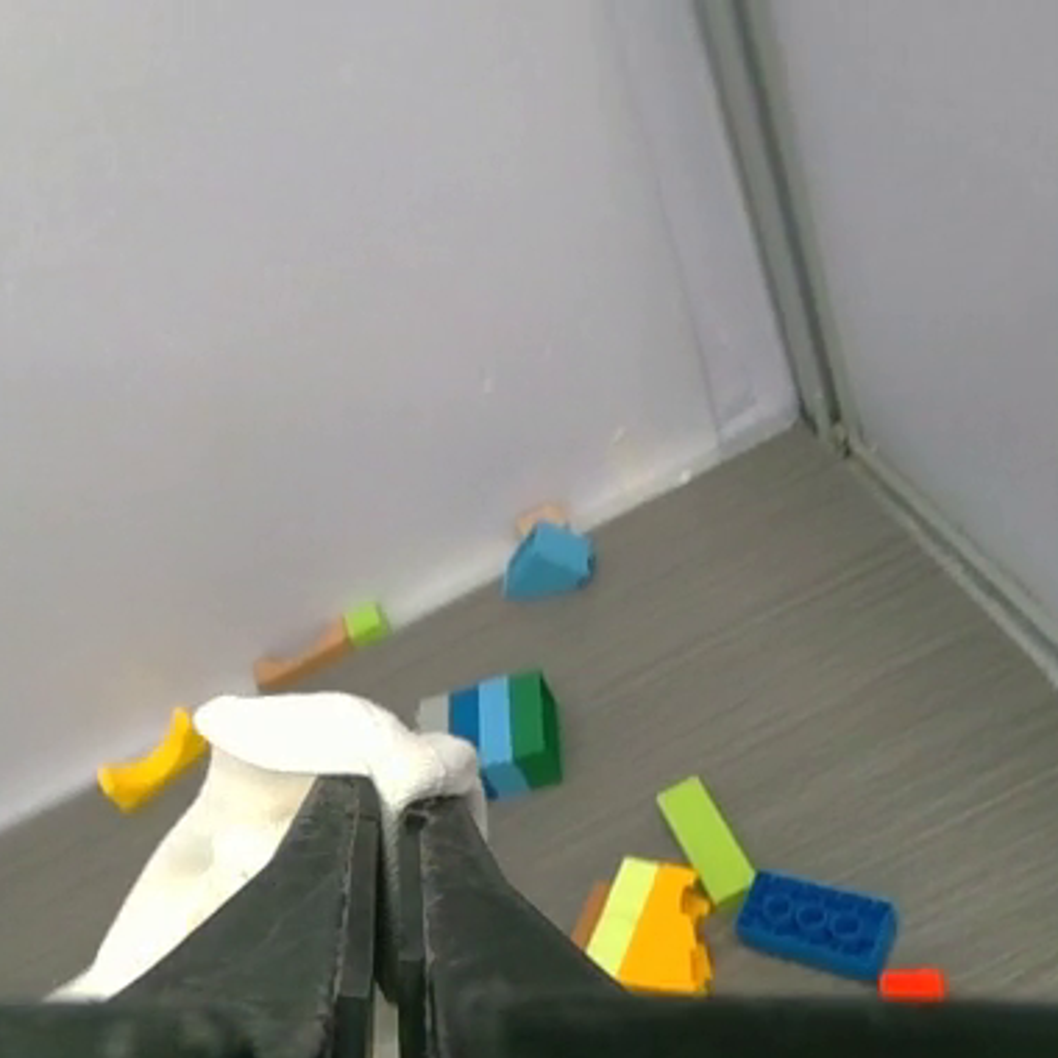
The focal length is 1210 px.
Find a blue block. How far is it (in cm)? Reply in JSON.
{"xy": [822, 925], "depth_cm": 54.0}
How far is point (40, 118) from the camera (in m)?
0.617
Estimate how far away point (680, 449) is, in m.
0.831
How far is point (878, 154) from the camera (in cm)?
58.7
